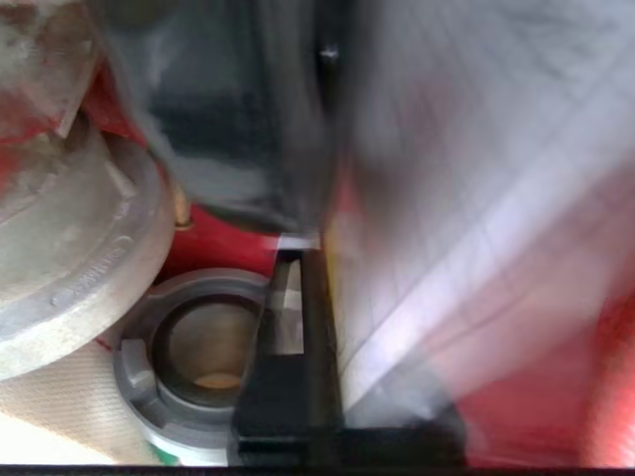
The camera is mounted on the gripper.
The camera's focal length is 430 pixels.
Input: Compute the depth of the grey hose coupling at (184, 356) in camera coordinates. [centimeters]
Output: Close to 22.5 centimeters.
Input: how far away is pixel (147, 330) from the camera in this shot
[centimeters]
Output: 22.0 centimeters, roughly.
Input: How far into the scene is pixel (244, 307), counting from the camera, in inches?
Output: Roughly 9.5 inches.
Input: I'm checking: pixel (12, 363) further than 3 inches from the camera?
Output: Yes
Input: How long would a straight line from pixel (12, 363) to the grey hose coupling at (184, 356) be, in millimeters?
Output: Estimated: 112 millimeters.
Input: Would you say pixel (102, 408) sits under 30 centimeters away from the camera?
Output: Yes
